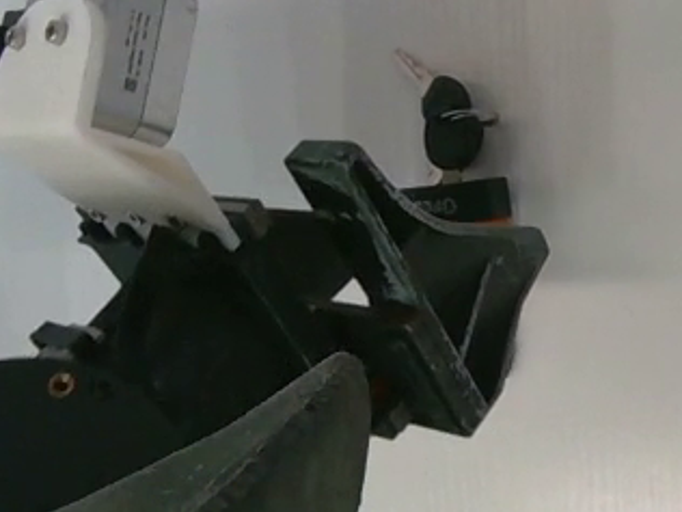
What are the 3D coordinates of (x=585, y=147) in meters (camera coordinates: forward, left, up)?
(0.338, -0.091, 0.040)

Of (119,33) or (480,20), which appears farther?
(480,20)

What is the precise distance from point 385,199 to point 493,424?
16.2cm

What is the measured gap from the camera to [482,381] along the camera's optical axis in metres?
0.29

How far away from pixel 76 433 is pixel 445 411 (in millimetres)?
103

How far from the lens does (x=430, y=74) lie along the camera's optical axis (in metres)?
0.39

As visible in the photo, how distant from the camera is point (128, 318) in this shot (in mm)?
261

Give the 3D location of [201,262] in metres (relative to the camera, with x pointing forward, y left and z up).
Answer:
(0.260, 0.035, -0.002)

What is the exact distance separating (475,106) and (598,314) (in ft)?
0.32

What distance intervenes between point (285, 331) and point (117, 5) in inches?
3.57

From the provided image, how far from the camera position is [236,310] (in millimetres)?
260

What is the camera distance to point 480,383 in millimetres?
288

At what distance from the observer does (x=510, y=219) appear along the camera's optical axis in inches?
14.09

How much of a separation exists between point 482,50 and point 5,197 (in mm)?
364

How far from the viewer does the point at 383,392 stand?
0.939ft

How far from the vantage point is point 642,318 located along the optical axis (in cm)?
32.6

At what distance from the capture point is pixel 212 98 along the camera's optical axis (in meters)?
0.48

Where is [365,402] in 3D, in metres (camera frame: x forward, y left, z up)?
(0.149, -0.004, -0.023)

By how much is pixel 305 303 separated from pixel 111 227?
0.199 ft
